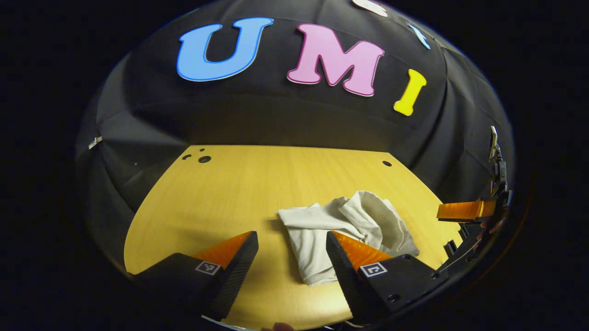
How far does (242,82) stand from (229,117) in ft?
0.551

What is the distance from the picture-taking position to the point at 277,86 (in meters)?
0.409

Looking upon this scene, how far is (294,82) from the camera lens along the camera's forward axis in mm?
403

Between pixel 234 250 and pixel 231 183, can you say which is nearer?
pixel 234 250

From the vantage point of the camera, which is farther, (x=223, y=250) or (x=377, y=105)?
(x=377, y=105)

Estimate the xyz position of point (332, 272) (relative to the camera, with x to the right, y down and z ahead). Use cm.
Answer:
(6.3, 19.6, 18.0)

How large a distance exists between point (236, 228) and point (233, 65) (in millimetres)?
510

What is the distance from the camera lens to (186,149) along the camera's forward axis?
1.779 feet

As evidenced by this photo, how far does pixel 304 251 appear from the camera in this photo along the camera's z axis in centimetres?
21.7

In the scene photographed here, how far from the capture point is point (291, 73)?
0.374 metres

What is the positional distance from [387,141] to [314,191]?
564mm

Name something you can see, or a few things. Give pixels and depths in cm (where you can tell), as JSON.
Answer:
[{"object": "trousers", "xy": [343, 230]}, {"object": "wooden table", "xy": [239, 193], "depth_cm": 38.0}]

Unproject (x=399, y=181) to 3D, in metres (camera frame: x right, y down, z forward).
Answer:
(0.448, 0.065, 0.510)

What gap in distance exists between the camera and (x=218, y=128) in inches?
20.64

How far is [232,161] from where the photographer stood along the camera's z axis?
1.679 feet

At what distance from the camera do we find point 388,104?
19.31 inches

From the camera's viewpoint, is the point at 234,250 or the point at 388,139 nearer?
the point at 234,250

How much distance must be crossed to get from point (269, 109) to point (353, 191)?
43.0 centimetres
